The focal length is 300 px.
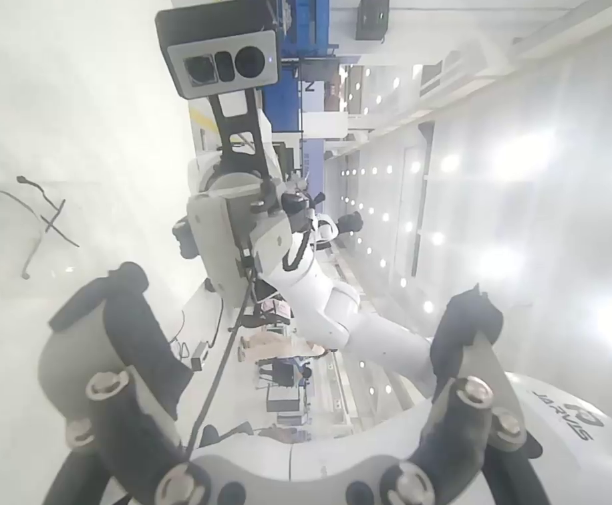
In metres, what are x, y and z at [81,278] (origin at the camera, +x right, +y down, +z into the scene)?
(-0.226, 0.029, 0.297)

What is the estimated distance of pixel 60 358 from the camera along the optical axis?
3.07 inches

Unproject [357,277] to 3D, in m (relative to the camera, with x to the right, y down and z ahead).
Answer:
(1.229, 0.652, 7.114)

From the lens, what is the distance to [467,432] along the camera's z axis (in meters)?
0.069

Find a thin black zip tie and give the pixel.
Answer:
[51,222]

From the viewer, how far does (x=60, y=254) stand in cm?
27.3

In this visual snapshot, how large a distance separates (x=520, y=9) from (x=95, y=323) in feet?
16.856

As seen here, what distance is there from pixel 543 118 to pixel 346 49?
2.717m

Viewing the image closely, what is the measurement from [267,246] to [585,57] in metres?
4.500

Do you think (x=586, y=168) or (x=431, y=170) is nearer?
(x=586, y=168)

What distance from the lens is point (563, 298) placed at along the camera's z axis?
9.531ft

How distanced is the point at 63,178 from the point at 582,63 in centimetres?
451.0

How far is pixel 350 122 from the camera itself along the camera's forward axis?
6322mm

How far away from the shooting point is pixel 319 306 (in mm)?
423

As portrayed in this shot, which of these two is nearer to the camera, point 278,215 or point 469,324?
point 469,324

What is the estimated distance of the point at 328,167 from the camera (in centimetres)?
718.5

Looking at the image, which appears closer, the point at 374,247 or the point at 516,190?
the point at 516,190

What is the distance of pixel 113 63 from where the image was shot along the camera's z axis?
39.2 centimetres
